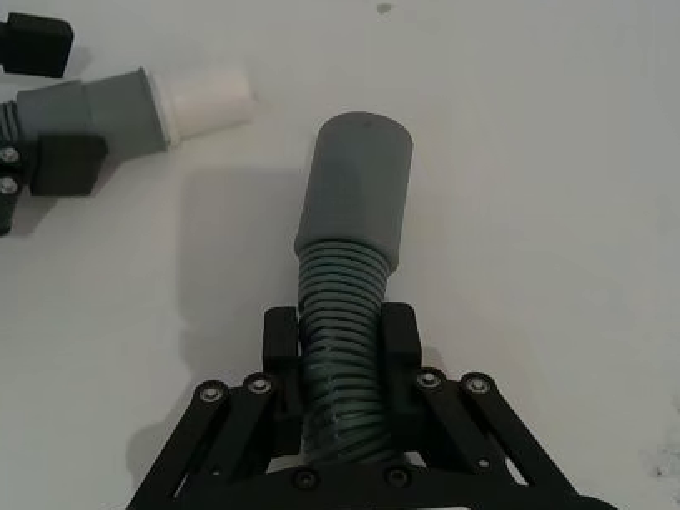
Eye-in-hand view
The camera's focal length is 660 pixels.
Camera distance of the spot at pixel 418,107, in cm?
21.6 cm.
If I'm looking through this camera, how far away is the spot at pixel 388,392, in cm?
15.4 cm.
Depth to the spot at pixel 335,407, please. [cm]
15.3 cm.
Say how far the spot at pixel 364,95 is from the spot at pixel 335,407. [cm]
10.9 cm.
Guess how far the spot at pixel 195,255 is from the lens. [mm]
191 mm.
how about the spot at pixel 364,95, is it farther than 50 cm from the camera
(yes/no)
No.
